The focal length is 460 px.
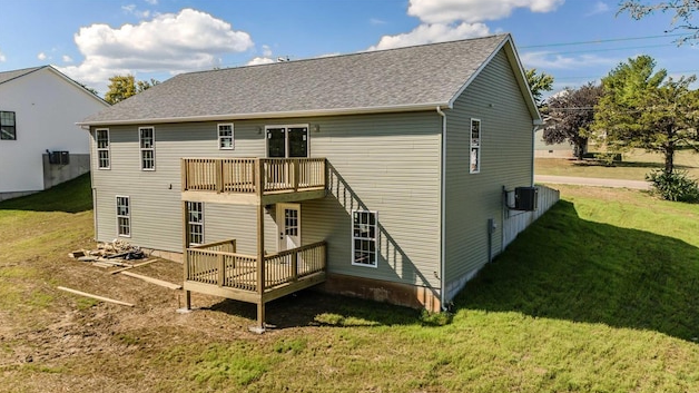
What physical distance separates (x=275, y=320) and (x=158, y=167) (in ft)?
26.6

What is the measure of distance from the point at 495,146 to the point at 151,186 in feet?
39.4

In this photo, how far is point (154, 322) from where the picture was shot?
11364mm

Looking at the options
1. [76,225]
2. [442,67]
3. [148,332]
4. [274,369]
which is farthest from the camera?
[76,225]

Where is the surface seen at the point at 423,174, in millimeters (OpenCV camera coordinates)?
(1848, -556, 11445)

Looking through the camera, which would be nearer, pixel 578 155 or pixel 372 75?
pixel 372 75

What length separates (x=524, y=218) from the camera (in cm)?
1686

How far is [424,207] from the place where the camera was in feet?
37.7

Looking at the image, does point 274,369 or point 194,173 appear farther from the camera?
point 194,173

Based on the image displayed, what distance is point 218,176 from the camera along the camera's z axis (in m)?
11.5

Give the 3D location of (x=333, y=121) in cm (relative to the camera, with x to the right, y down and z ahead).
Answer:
(-45, -207, 1271)

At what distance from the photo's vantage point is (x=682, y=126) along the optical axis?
76.9ft

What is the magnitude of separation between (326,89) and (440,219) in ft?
17.8

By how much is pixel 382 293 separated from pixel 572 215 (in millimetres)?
10495

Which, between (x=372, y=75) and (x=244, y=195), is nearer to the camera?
(x=244, y=195)

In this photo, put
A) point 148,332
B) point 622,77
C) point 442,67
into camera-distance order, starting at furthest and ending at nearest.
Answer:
point 622,77, point 442,67, point 148,332

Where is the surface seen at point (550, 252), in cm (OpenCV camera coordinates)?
(656, 182, 1495)

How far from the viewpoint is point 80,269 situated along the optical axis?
1550 centimetres

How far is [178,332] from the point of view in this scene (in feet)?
35.2

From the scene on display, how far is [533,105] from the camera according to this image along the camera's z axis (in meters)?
16.6

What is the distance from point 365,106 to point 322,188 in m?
2.62

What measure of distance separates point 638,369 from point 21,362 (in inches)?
480

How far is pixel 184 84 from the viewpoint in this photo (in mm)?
19133
